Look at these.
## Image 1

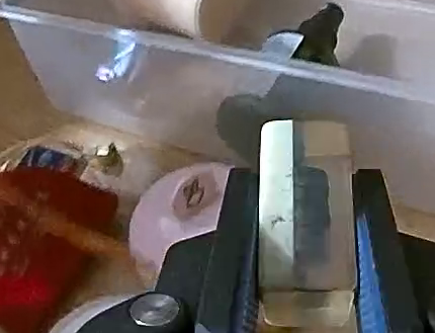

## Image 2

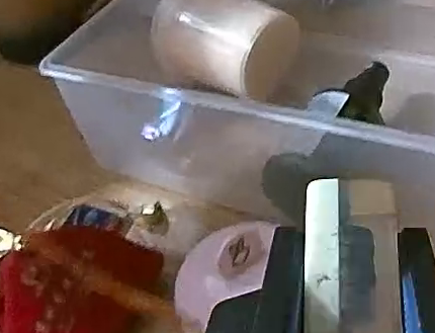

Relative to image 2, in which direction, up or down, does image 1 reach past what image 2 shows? Down
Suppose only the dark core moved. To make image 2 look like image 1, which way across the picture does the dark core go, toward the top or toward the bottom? Toward the top
